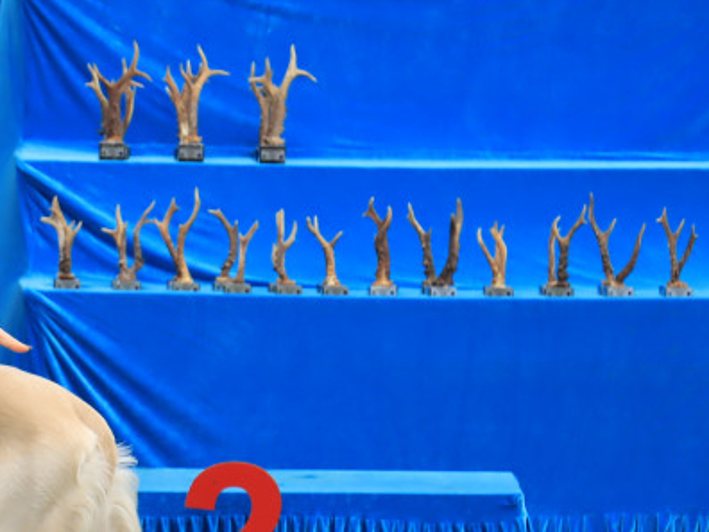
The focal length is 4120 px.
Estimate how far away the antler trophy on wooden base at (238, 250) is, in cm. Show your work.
Edges: (220, 210), (217, 291)
Real size ~ 25.0 cm
Size in pixels = sqrt((220 - 217)**2 + (291 - 210)**2) = 81 px
Depth = focal length * real size / size in pixels = 4120 * 25.0 / 81 = 1271.6 cm
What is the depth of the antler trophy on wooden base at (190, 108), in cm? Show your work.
Edges: (205, 55), (176, 158)
Real size ~ 33.4 cm
Size in pixels = sqrt((205 - 176)**2 + (158 - 55)**2) = 107 px
Depth = focal length * real size / size in pixels = 4120 * 33.4 / 107 = 1286.1 cm
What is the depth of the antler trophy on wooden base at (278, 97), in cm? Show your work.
Edges: (266, 58), (278, 163)
Real size ~ 33.1 cm
Size in pixels = sqrt((278 - 266)**2 + (163 - 58)**2) = 106 px
Depth = focal length * real size / size in pixels = 4120 * 33.1 / 106 = 1286.5 cm
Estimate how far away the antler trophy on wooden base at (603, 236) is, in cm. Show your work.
Edges: (589, 195), (630, 295)
Real size ~ 32.9 cm
Size in pixels = sqrt((630 - 589)**2 + (295 - 195)**2) = 108 px
Depth = focal length * real size / size in pixels = 4120 * 32.9 / 108 = 1255.1 cm
